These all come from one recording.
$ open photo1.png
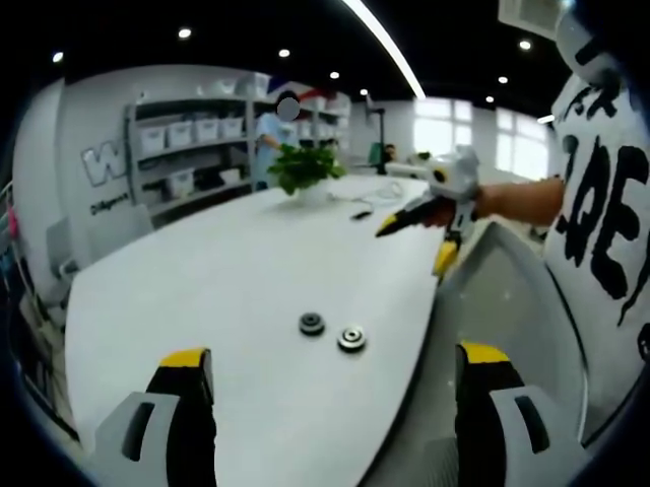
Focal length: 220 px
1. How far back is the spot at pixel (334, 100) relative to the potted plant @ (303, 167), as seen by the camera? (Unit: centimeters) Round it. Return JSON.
{"result_cm": 277}
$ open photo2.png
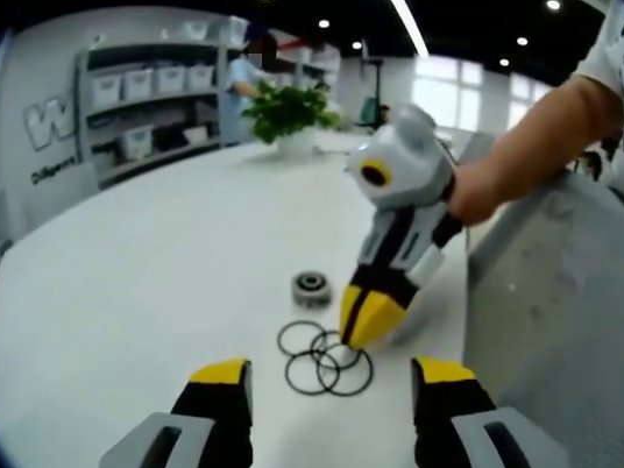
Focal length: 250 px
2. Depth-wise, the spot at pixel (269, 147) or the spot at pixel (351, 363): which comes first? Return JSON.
{"result": "spot at pixel (351, 363)"}
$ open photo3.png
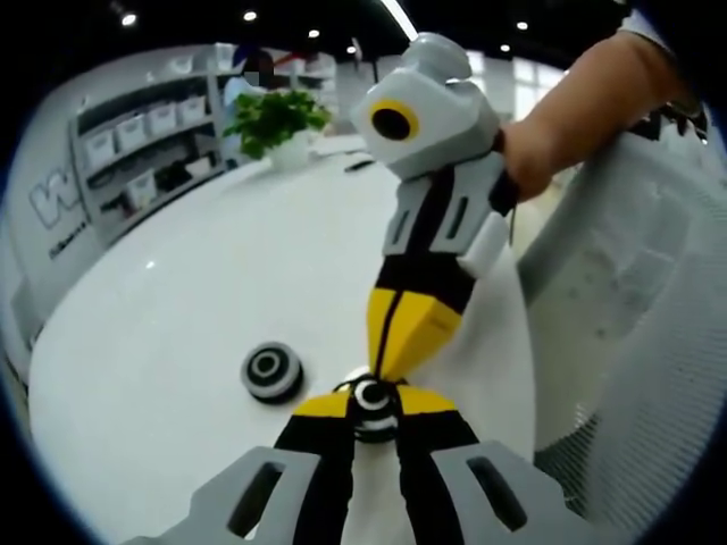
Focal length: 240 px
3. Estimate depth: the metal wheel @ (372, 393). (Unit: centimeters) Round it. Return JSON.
{"result_cm": 12}
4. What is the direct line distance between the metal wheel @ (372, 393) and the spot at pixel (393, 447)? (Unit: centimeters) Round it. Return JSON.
{"result_cm": 4}
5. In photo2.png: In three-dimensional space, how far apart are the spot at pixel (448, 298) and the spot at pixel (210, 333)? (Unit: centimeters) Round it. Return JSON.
{"result_cm": 26}
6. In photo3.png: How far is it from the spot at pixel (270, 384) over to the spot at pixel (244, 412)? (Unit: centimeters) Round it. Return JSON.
{"result_cm": 4}
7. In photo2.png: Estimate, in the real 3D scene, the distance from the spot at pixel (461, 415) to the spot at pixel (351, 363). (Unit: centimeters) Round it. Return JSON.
{"result_cm": 14}
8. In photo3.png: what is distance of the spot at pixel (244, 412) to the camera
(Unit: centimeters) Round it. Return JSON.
{"result_cm": 13}
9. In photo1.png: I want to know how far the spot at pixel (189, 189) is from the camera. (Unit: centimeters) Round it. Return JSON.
{"result_cm": 196}
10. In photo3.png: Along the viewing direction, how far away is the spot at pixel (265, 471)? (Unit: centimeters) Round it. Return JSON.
{"result_cm": 5}
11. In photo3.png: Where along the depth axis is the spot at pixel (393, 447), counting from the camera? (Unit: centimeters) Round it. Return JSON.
{"result_cm": 11}
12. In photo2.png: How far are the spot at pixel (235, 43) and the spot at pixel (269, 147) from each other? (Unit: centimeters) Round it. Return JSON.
{"result_cm": 190}
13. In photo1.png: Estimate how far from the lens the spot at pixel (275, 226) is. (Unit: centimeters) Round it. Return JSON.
{"result_cm": 79}
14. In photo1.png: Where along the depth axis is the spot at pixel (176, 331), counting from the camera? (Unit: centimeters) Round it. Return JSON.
{"result_cm": 31}
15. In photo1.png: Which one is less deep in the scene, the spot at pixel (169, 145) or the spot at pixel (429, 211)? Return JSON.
{"result": "spot at pixel (429, 211)"}
